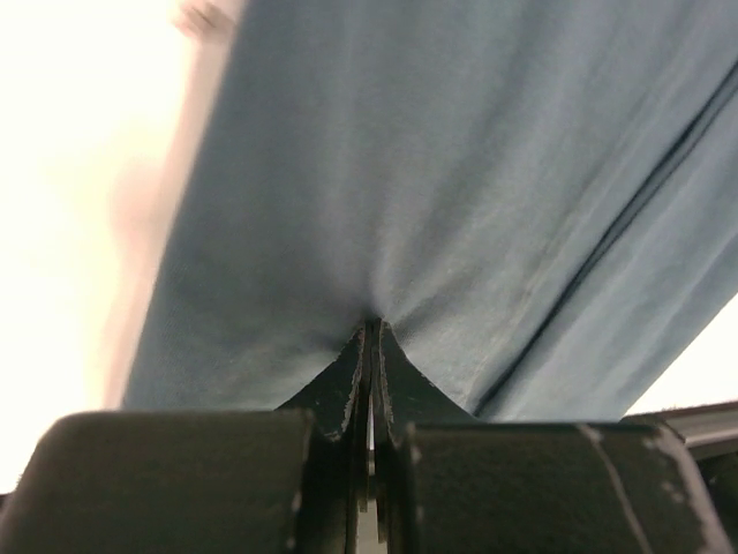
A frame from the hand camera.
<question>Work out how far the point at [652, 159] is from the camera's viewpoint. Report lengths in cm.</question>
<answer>about 15.9 centimeters</answer>
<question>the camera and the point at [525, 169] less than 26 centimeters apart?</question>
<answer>yep</answer>
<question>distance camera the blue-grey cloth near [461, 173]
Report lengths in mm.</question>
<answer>about 135 millimeters</answer>
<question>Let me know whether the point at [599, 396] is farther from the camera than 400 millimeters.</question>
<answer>nope</answer>
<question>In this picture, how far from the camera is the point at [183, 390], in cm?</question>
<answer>about 14.2 centimeters</answer>
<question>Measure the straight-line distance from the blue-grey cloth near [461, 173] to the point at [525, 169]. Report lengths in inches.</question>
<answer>about 0.9 inches</answer>
